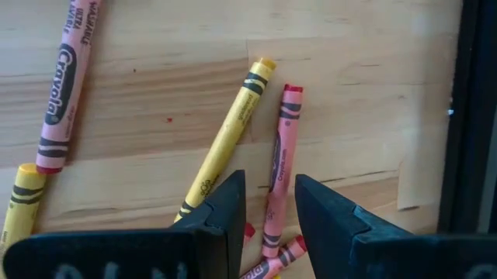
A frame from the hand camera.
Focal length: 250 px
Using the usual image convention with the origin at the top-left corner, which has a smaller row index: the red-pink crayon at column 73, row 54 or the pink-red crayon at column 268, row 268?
the red-pink crayon
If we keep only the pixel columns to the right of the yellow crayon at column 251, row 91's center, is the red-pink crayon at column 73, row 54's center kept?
no
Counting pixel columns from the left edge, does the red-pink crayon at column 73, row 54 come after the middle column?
no
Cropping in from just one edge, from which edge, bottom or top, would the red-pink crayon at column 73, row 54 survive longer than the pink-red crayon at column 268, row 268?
bottom
